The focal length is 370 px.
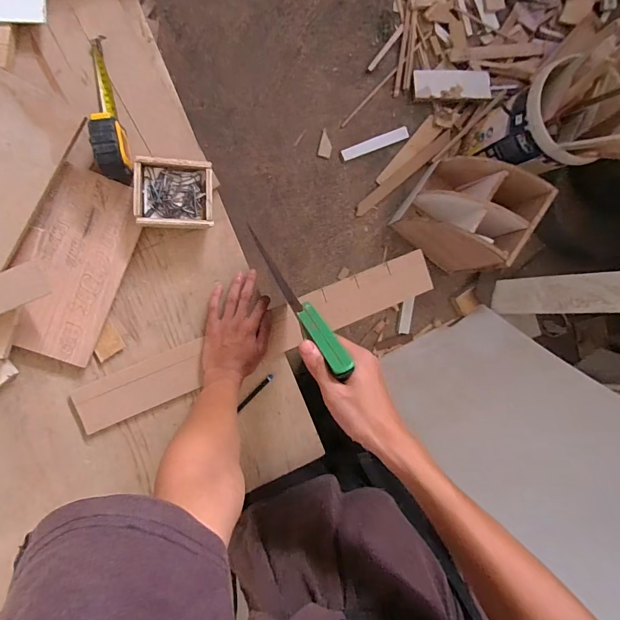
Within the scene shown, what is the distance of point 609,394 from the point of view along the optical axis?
114.9 cm

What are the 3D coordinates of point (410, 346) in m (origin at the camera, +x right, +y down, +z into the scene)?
(0.381, 0.138, 1.489)

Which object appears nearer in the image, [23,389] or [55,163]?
[55,163]

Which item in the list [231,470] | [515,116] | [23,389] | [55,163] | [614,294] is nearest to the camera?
[231,470]

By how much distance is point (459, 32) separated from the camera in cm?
139.5

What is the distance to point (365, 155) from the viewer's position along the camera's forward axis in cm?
140.3

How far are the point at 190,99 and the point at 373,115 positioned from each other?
0.671 m

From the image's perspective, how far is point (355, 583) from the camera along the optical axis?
0.414 m

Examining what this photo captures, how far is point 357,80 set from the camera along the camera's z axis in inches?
53.44

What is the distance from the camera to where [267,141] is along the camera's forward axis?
130.6 centimetres

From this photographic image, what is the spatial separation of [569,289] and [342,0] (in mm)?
1312

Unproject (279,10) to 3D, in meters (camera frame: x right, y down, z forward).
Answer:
(-0.116, -1.079, 1.276)

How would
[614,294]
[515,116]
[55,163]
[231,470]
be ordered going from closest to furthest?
1. [231,470]
2. [55,163]
3. [515,116]
4. [614,294]

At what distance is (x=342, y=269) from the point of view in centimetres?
141.5

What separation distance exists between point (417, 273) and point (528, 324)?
112.9 cm

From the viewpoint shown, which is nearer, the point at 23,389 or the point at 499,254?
the point at 23,389

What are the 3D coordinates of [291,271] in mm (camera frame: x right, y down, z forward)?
(-78, -150, 1389)

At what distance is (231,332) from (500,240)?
1008 mm

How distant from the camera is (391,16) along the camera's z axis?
1.340 meters

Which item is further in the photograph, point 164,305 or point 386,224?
point 386,224

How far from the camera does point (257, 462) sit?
0.608m

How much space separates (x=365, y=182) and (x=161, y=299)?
106.4cm

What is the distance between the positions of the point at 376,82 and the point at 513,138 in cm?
51.7
